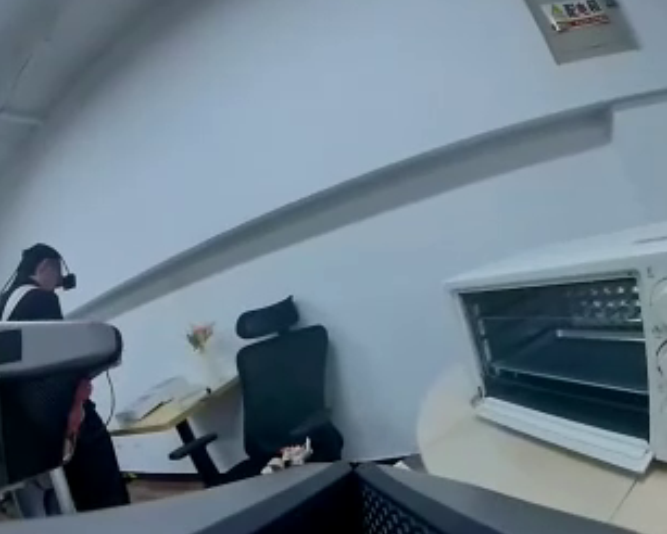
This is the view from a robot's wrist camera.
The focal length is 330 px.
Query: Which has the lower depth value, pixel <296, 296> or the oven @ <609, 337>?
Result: the oven @ <609, 337>
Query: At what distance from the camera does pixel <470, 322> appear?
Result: approx. 55cm
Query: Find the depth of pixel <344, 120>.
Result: approx. 136cm
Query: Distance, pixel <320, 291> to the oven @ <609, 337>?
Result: approx. 123cm
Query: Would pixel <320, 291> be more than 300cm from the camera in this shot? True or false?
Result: false
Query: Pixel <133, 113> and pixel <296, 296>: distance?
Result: approx. 150cm
